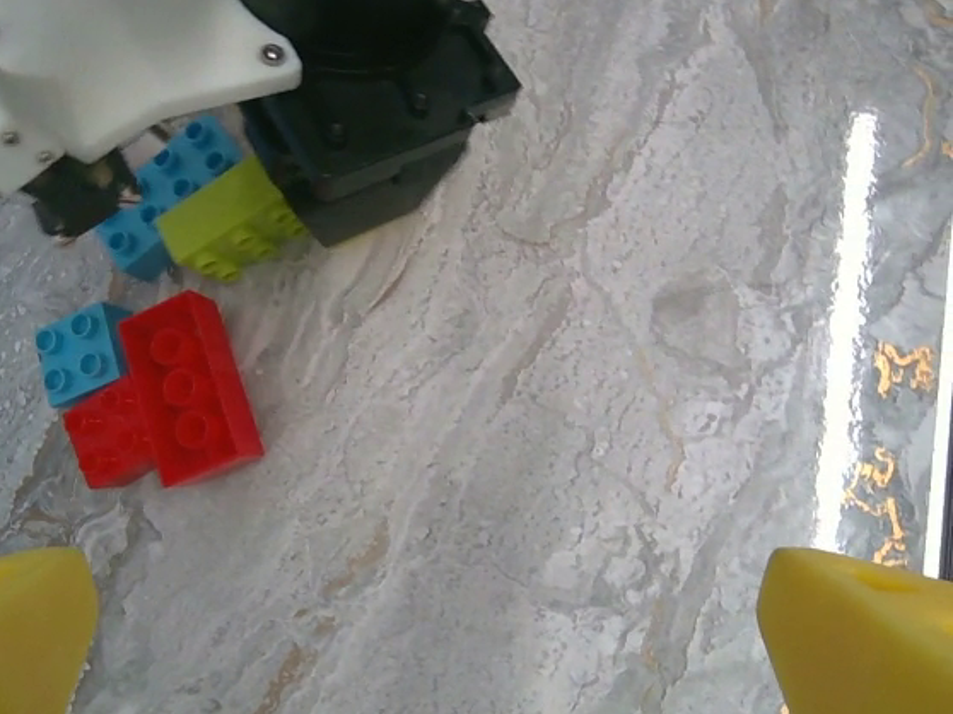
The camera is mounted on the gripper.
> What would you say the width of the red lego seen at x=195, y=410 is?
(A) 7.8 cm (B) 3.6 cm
B
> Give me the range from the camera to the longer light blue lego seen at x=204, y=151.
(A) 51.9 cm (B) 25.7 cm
B
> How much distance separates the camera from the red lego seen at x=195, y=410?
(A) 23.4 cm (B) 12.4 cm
A
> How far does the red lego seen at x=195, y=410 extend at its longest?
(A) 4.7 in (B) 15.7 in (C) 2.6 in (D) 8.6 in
C
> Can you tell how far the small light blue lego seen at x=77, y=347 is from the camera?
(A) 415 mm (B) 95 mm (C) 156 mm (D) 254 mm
D
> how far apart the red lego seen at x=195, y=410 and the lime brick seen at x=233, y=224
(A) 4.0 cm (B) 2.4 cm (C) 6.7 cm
C
